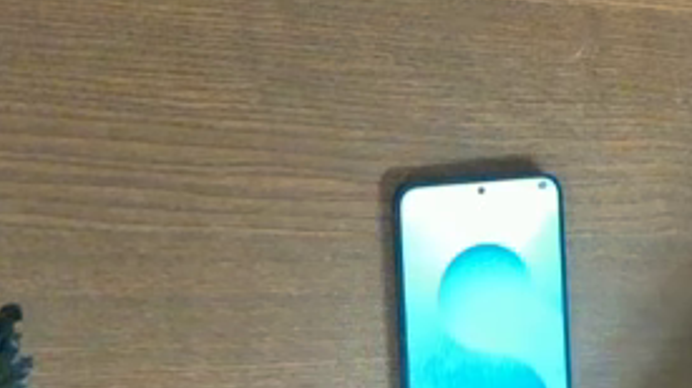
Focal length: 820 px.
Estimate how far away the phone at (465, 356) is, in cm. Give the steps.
Real size: about 7.2 cm
Edge pixels: (407, 359), (568, 352)
Size in the image = sqrt((568 - 407)^2 + (359 - 352)^2) = 161 px
Distance = focal length * real size / size in the image = 820 * 7.2 / 161 = 36.7 cm
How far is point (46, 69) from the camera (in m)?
0.31
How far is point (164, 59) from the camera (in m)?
0.33
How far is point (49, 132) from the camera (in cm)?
31.1
